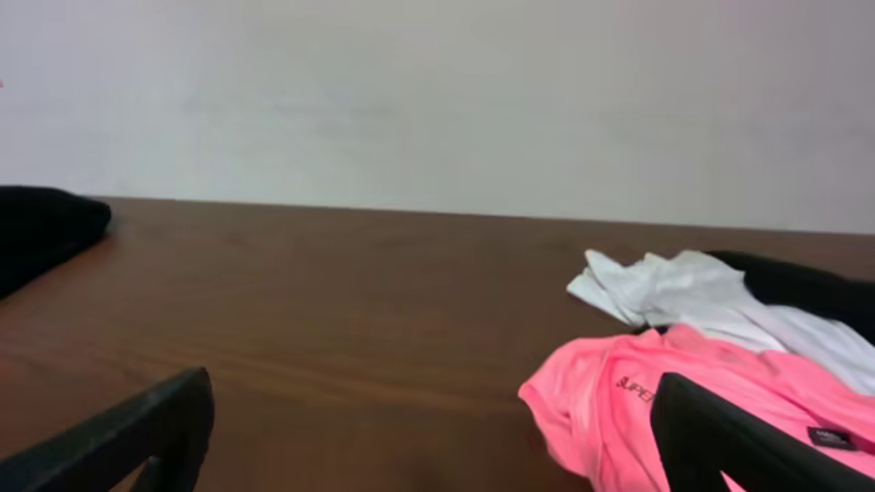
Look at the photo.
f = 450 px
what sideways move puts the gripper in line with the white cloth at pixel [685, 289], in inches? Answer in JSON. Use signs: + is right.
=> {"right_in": 9.0}
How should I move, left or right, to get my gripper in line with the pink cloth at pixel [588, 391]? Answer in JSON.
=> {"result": "right"}
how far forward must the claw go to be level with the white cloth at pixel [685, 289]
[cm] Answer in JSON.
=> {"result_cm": 27.8}
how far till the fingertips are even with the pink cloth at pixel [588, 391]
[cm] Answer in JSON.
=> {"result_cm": 15.7}
